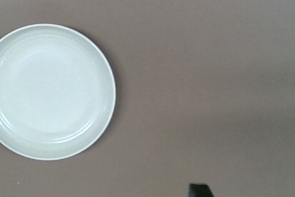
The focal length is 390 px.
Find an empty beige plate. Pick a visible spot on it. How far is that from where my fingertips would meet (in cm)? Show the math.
Where the fingertips would meet: pixel (77, 192), depth ≈ 16.4 cm
Empty beige plate: pixel (45, 91), depth ≈ 57.1 cm
Forward = object depth - fingertip depth = 57.1 - 16.4 = 40.7 cm
Right of the fingertips ≈ -7.3 cm
Down from the fingertips ≈ 0.1 cm
Distance = √(forward² + right² + down²) = √(40.7² + (-7.3)² + 0.1²) = 41.3 cm
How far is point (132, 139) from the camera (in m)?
0.58
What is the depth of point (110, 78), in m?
0.55
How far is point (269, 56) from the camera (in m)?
0.56
